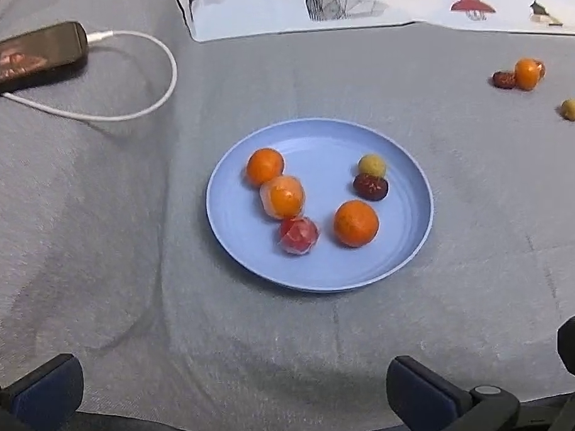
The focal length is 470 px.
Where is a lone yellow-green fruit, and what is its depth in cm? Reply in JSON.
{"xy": [571, 108], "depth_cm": 45.0}
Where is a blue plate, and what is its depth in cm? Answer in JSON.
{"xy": [374, 274], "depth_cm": 36.7}
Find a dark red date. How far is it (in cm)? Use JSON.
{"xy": [372, 187], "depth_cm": 40.4}
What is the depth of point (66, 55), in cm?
32.2
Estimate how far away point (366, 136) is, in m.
0.44
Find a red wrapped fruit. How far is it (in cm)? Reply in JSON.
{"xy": [299, 236], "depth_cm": 37.4}
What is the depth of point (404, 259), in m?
0.36
